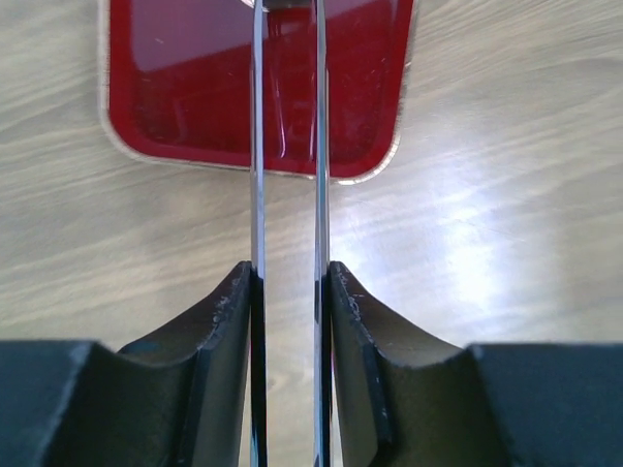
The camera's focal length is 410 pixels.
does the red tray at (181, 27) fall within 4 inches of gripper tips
no
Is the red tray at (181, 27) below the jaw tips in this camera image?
no
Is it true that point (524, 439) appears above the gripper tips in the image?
no
